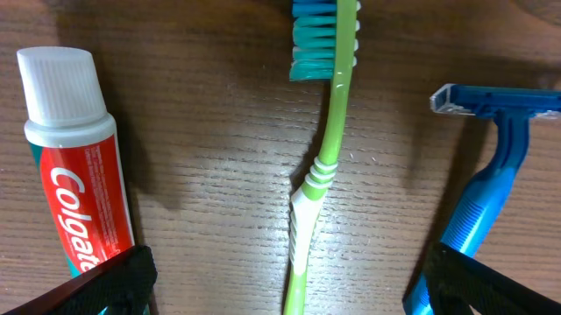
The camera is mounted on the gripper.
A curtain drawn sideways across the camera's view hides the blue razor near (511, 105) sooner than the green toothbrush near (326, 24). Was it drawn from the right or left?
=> Right
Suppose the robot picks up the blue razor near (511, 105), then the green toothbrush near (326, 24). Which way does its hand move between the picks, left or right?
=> Left
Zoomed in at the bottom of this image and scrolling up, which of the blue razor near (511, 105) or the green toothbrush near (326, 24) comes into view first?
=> The blue razor
